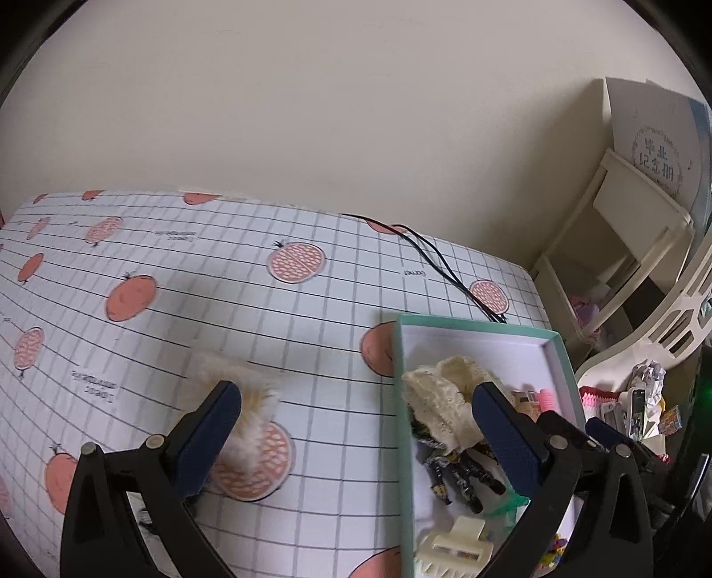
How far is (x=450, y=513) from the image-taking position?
16.5cm

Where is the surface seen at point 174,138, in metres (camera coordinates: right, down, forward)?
(-0.316, -0.293, 0.332)

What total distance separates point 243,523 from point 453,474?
0.161 meters

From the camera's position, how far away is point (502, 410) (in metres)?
0.080

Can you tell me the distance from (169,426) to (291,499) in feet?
0.364

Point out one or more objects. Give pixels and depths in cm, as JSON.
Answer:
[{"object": "green box", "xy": [402, 400], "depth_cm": 20.4}, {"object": "checked tablecloth", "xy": [222, 284], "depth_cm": 26.2}]

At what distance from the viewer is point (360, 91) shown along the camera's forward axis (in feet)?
0.972

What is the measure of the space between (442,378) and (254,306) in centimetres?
18.4

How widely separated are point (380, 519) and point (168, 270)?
32.1 cm

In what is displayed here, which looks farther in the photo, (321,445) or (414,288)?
(414,288)

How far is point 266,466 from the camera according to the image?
17.0cm

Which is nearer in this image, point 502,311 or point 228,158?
point 502,311

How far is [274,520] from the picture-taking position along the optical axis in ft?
0.476

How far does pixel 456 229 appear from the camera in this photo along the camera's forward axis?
1.516 ft

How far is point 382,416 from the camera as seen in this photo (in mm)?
216

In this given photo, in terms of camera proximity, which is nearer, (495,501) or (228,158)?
(495,501)

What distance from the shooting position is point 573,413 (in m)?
0.227

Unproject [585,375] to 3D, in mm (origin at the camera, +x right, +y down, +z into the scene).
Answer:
(315, 94, 264)
